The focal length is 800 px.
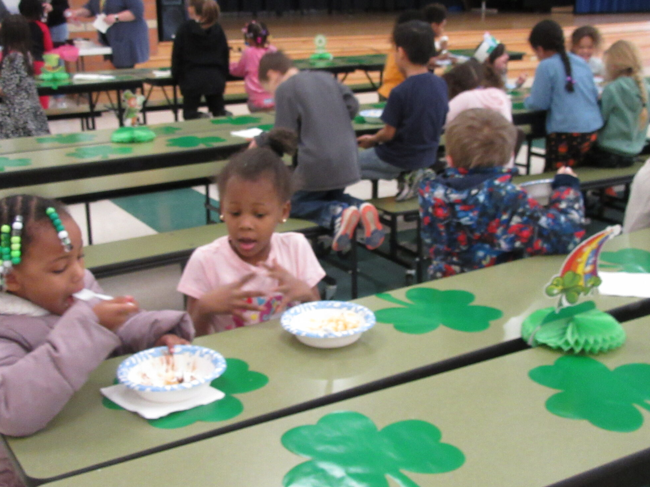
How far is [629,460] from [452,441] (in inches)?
10.5

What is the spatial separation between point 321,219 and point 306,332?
1828 millimetres

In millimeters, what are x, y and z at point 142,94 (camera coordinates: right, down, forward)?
(-1184, -968, 5169)

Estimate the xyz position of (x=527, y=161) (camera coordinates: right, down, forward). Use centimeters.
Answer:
(135, -55, 530)

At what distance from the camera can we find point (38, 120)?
4800 millimetres

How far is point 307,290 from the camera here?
194 cm

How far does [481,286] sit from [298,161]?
1573mm

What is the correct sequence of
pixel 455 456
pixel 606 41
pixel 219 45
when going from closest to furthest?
pixel 455 456 → pixel 219 45 → pixel 606 41

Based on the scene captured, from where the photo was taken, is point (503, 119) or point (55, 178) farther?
point (55, 178)

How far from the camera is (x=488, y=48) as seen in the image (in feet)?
18.3

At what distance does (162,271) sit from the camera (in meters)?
4.09

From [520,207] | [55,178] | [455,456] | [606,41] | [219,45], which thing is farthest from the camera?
[606,41]

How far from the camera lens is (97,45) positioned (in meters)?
8.25

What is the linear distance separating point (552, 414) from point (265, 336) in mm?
637

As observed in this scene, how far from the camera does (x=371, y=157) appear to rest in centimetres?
407

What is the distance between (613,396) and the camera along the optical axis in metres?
1.41

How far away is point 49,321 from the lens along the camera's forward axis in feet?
4.84

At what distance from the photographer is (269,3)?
48.3ft

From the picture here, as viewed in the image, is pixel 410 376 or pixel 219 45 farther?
pixel 219 45

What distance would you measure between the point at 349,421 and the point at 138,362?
43 centimetres

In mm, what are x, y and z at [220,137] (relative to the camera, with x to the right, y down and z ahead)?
(-512, -518, 3888)

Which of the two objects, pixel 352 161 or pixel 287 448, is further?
pixel 352 161

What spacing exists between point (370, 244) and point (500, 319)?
157cm
